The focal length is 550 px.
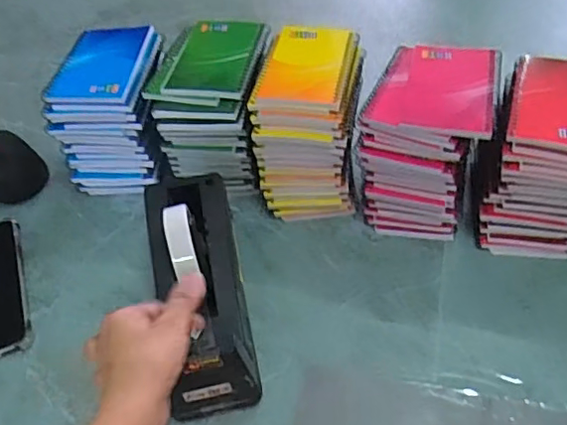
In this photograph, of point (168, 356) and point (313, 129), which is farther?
point (313, 129)

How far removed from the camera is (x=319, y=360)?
0.496m

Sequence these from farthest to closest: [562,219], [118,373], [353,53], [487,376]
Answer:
[353,53] > [562,219] > [487,376] > [118,373]

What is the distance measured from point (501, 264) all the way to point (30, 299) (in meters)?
0.477

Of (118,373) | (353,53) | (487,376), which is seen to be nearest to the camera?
(118,373)

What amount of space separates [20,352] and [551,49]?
2.632 feet

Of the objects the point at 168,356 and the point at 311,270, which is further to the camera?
the point at 311,270

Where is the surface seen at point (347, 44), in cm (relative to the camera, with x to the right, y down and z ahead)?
(6.8, -18.1, 59.5)

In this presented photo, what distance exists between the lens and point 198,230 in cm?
49.4

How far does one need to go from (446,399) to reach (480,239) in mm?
177

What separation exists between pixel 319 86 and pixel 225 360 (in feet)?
0.915

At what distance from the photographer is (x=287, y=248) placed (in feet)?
1.937

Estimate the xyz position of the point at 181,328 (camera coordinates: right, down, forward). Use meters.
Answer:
(-0.073, 0.082, 0.397)

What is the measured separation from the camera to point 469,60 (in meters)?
0.555

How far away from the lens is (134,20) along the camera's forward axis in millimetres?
966

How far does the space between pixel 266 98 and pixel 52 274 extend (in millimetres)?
288

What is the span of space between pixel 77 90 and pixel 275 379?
0.353 metres

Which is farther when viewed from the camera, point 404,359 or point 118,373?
point 404,359

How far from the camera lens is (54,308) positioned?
0.559 metres

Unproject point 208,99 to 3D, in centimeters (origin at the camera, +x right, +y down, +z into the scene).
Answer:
(-7.6, -11.4, 56.0)

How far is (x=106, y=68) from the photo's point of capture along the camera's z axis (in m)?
0.606

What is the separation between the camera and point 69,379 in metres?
0.513

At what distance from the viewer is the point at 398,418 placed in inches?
18.26
